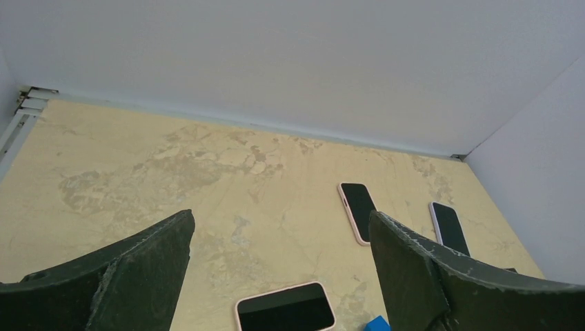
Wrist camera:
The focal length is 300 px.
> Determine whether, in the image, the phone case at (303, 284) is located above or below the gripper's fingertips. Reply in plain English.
In the image, the phone case at (303, 284) is below the gripper's fingertips.
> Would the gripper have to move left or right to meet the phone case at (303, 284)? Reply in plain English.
Hmm, right.
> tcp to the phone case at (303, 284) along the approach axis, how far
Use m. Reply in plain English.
Looks like 0.098 m.
